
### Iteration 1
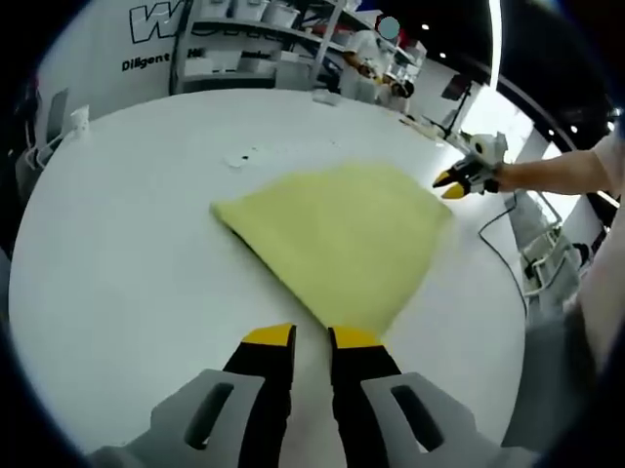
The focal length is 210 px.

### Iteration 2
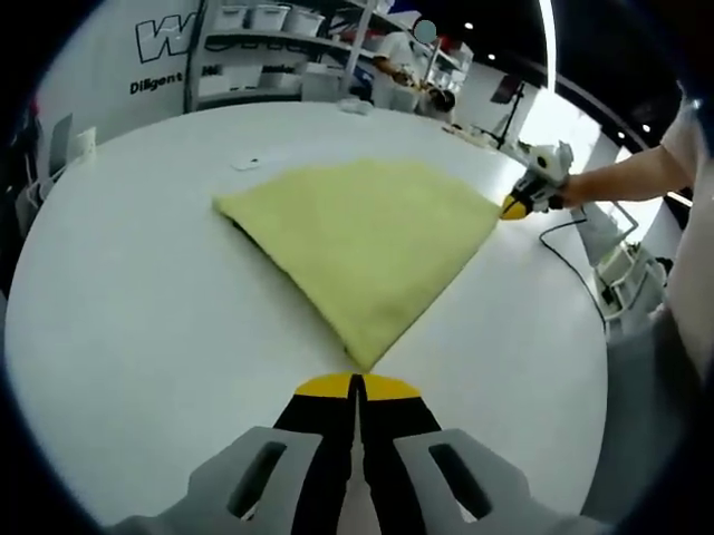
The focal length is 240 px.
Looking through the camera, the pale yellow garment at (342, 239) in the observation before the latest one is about 23.3 centimeters away.
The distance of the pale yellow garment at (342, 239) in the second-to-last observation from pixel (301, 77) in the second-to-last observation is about 230.0 centimeters.
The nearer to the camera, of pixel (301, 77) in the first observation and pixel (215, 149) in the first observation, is pixel (215, 149) in the first observation.
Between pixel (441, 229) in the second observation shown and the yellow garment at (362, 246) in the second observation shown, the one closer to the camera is the yellow garment at (362, 246) in the second observation shown.
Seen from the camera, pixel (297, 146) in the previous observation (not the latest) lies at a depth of 37.4 centimeters.
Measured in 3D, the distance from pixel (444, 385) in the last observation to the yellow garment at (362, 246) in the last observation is 13.2 centimeters.
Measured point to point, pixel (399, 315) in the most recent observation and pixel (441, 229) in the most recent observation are 14.6 centimeters apart.
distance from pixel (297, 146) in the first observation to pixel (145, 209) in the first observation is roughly 28.8 centimeters
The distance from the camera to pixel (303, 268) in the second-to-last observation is 19.1 centimeters.
